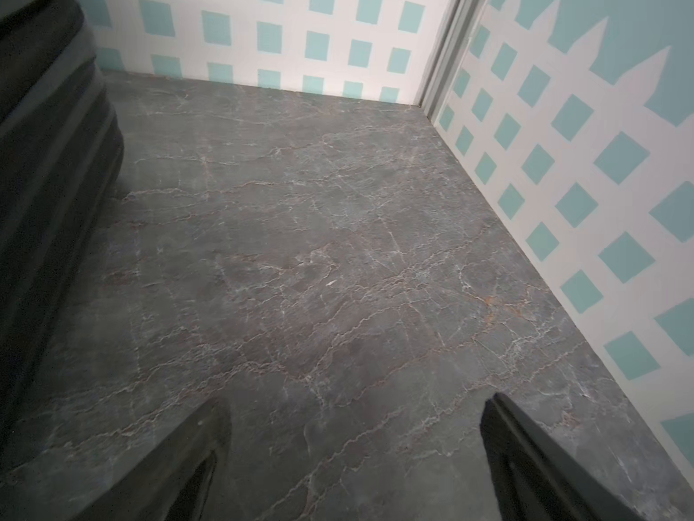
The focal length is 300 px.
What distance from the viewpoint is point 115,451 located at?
14.1cm

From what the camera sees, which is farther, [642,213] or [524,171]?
[524,171]

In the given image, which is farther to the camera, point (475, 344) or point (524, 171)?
point (524, 171)

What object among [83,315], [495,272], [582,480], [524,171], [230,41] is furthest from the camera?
[230,41]

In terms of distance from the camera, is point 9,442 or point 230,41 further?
point 230,41

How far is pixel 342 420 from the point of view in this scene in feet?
0.548

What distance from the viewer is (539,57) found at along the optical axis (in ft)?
1.015

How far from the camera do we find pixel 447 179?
1.128 feet

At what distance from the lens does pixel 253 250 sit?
22.4cm

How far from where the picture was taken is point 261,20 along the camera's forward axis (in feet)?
1.180

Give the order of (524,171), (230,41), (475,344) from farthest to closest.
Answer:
(230,41)
(524,171)
(475,344)

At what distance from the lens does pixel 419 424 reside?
0.174 meters

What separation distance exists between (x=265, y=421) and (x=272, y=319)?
0.184 feet

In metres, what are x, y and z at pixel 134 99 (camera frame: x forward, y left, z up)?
(0.307, 0.215, 0.152)

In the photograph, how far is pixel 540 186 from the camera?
0.319 meters

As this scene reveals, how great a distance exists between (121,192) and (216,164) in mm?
75

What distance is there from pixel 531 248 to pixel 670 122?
0.150 m

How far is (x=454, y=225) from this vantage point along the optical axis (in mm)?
293

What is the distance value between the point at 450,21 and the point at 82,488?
1.756 feet

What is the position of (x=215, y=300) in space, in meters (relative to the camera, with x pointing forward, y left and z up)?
(0.194, 0.083, -0.023)

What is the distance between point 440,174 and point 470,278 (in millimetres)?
144

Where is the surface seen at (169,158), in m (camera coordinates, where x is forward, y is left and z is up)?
(0.264, 0.154, 0.083)

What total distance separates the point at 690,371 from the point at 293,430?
0.288 m
